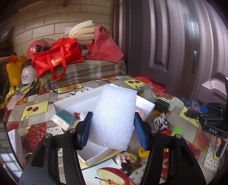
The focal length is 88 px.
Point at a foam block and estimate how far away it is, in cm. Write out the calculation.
Position in the image: (114, 118)
Edge pixels: (93, 112), (133, 121)
Size in pixels = √((133 − 93)² + (121 − 112)²) = 41 px
Real size ≈ 5.1 cm
Depth = focal length × real size ÷ size in pixels = 88 × 5.1 ÷ 41 = 10.9 cm
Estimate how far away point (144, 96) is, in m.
0.437
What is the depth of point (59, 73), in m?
0.529
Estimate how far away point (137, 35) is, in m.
0.704
